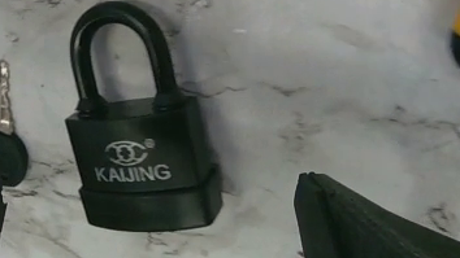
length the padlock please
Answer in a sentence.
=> The longest visible dimension of the padlock is 8.8cm.
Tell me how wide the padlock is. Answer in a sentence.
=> The estimated width of the padlock is 5.2cm.
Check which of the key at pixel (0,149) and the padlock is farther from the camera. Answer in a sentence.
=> Out of the key at pixel (0,149) and the padlock, the one further from the camera is the key.
